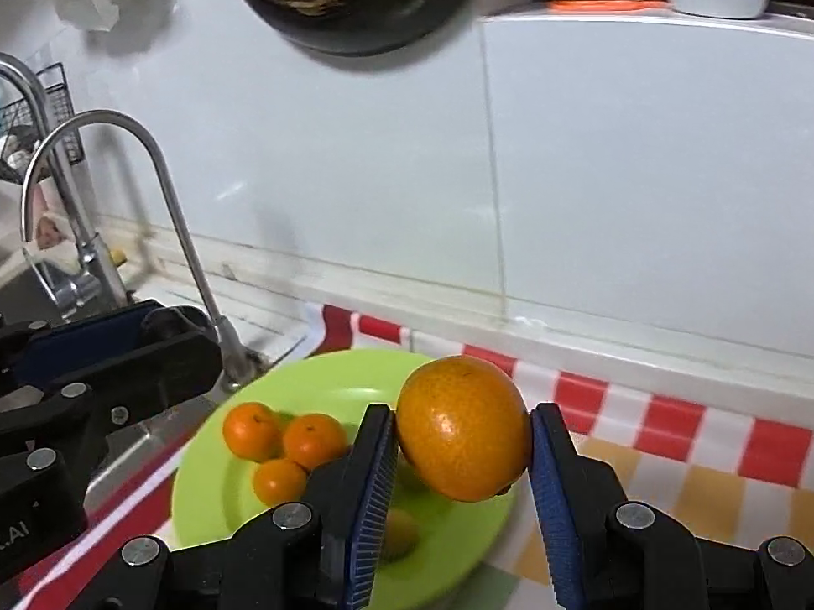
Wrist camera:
What's the actual width across the orange at (465, 438)?
Options: 1.8cm | 1.0cm | 3.0cm
=> 3.0cm
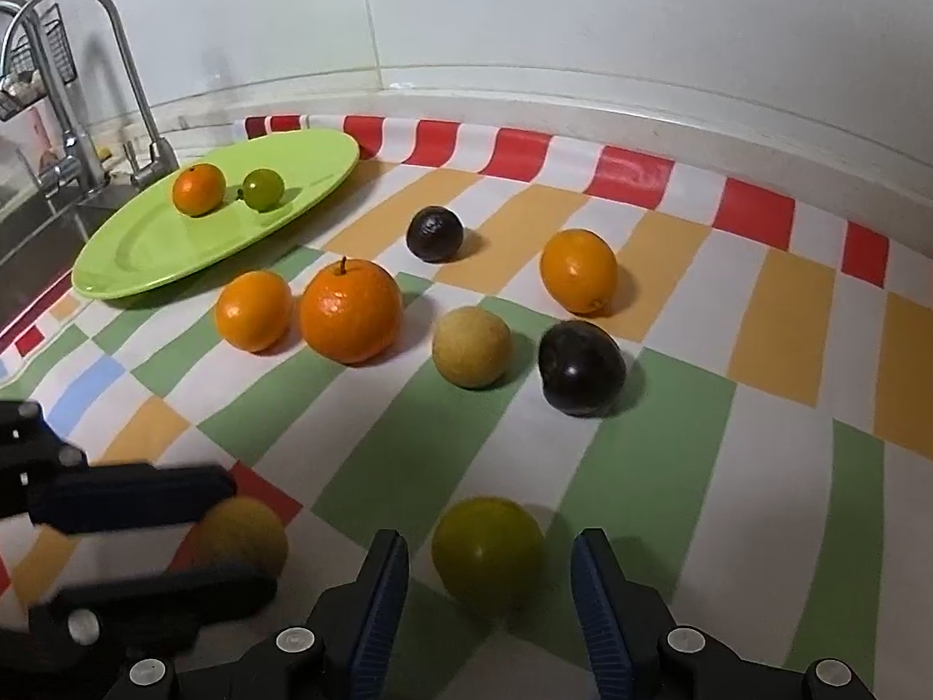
What's the actual width across the green citrus fruit at (488, 544)?
=> 2.9cm
